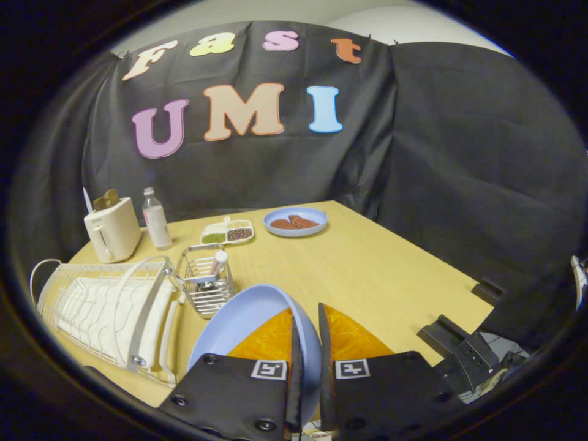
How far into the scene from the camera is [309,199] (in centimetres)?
95.0

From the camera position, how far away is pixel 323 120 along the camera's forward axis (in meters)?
0.862

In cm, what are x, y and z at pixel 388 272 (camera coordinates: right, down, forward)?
(20.4, 13.0, 38.7)

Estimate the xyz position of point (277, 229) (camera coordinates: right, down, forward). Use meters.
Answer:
(-0.045, 0.030, 0.554)

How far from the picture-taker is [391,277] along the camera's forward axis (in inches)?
14.64

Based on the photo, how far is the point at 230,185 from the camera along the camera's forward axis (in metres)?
0.863

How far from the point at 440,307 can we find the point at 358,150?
3.041 feet

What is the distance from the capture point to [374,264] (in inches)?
16.64

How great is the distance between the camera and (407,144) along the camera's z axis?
2.986 ft

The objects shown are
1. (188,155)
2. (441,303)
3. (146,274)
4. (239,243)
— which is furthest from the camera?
(188,155)

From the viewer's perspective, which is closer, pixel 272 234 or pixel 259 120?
pixel 272 234

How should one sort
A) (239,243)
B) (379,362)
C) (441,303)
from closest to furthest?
(379,362) → (441,303) → (239,243)

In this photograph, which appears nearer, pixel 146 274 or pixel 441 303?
pixel 441 303

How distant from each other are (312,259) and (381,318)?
8.90 inches

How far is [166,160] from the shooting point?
736mm

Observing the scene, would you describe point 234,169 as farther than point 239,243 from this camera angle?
Yes

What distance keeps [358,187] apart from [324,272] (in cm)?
73.2

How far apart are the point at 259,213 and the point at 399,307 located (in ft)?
1.970

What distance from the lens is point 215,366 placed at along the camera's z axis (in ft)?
0.188

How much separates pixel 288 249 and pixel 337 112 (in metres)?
0.837

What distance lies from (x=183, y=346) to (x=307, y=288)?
0.859 ft

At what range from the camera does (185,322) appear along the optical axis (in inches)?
10.54

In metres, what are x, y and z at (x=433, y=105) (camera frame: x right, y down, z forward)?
(0.726, -0.734, 0.696)
